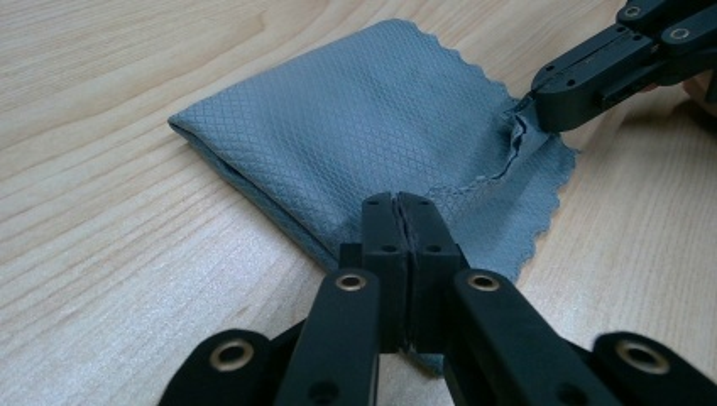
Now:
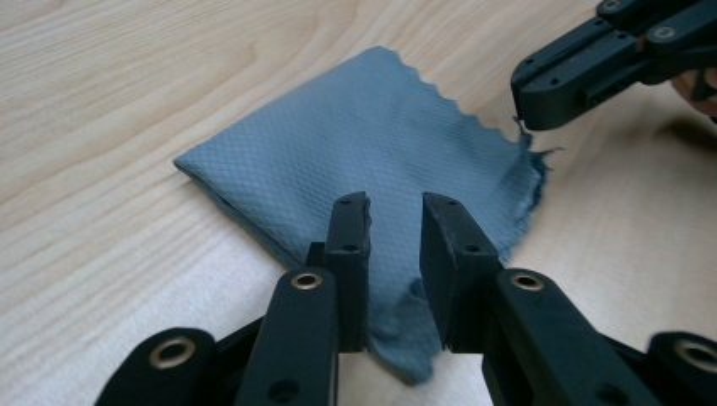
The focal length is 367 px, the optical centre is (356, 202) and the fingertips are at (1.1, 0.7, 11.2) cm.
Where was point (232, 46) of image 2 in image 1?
[240, 14]
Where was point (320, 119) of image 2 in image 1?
[331, 77]
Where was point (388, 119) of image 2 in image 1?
[406, 82]
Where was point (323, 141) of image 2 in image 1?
[334, 98]
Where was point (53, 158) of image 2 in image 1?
[38, 117]
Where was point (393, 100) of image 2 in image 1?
[412, 64]
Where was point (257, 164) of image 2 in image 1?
[255, 119]
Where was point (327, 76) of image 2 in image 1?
[341, 45]
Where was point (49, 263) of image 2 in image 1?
[27, 228]
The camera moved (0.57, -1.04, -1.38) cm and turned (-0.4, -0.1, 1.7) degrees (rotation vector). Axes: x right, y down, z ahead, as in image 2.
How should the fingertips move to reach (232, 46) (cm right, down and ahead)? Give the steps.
Same point in image 1: (240, 14)
Lens distortion: small
Corrected for the turn = (240, 14) rotated by (0.4, 0.1, -1.7) degrees = (235, 14)
Parallax in y = 14 - 46 = -32 px
Pixels from centre = 14 - 202 = -188 px
Depth = (focal length · move down - pixels from centre · move ahead) / parallax = (367 · (-1.04) - (-188) · (-1.38)) / (-32) = (-381.68 - 259.44) / (-32) = -641.12 / (-32) = 20.0 cm
Right of the camera = (x - centre x) · depth / focal length = (232 - 356) · 20.0 / 367 = -6.8 cm
Down from the camera = (y - centre y) · depth / focal length = (46 - 202) · 20.0 / 367 = -8.5 cm
Offset = (right, down, depth) - fingertips = (-6.8, -8.5, 20.0) - (1.1, 0.7, 11.2) = (-7.9, -9.2, 8.8) cm
Would closing now pinch that exact spot? no
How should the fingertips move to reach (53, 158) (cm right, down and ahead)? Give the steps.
Same point in image 1: (38, 117)
Lens distortion: small
Corrected for the turn = (38, 117) rotated by (0.4, 0.1, -1.7) degrees = (36, 124)
Parallax in y = 124 - 158 = -34 px
Pixels from centre = 124 - 202 = -78 px
Depth = (focal length · move down - pixels from centre · move ahead) / parallax = (367 · (-1.04) - (-78) · (-1.38)) / (-34) = (-381.68 - 107.64) / (-34) = -489.32 / (-34) = 14.4 cm
Right of the camera = (x - centre x) · depth / focal length = (53 - 356) · 14.4 / 367 = -11.9 cm
Down from the camera = (y - centre y) · depth / focal length = (158 - 202) · 14.4 / 367 = -1.7 cm
Offset = (right, down, depth) - fingertips = (-11.9, -1.7, 14.4) - (1.1, 0.7, 11.2) = (-13.0, -2.4, 3.2) cm
Would closing now pinch that exact spot? no
